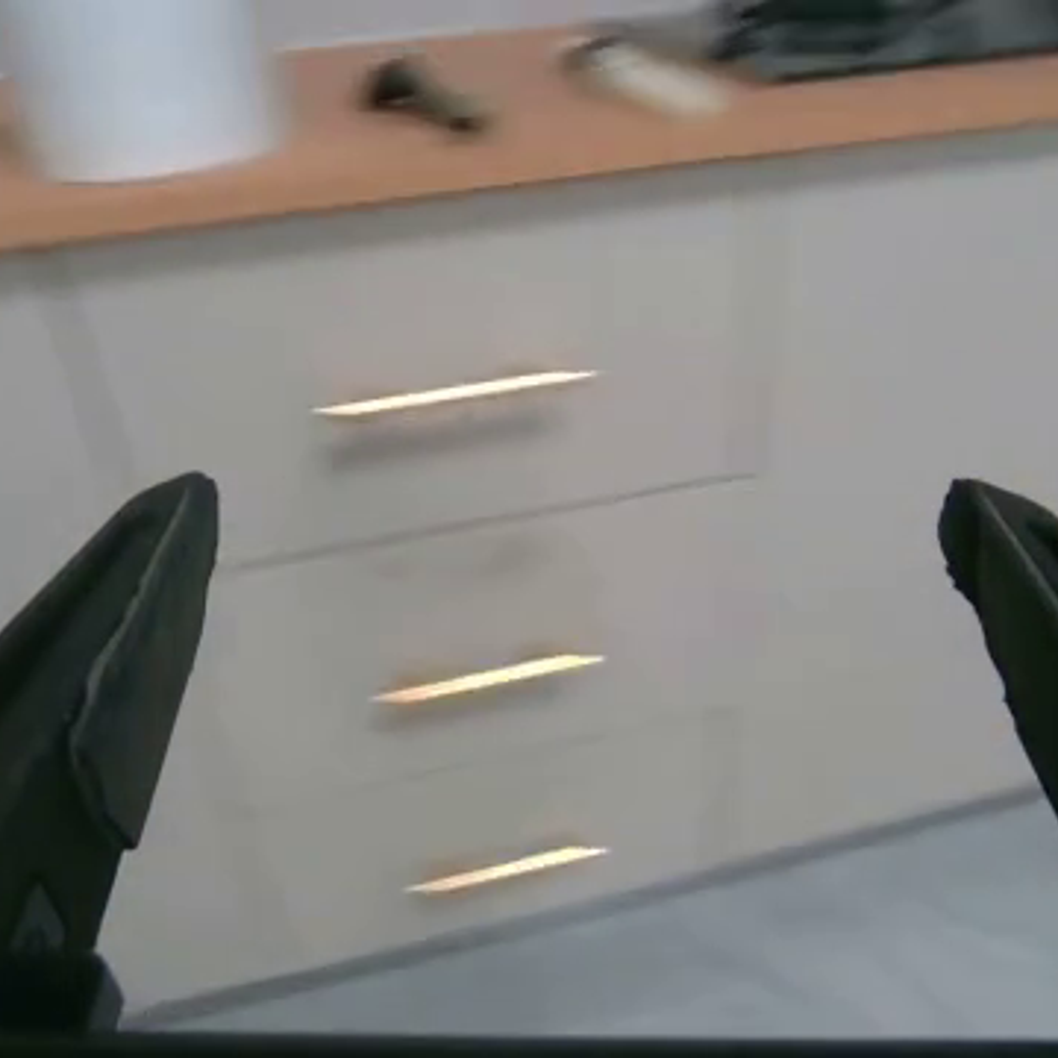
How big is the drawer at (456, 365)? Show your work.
True size ≈ 36.3 cm
Edge pixels: (121, 412), (729, 327)
Size in pixels = √((729 - 121)² + (412 - 327)²) = 614 px
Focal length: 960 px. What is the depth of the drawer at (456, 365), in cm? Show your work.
Distance = focal length × true size / size in pixels = 960 × 36.3 / 614 = 56.8 cm
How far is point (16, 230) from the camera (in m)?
0.46
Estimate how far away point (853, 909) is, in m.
0.96
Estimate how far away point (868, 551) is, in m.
0.73
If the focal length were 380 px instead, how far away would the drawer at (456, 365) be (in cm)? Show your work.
Distance = focal length × true size / size in pixels = 380 × 36.3 / 614 = 22.5 cm
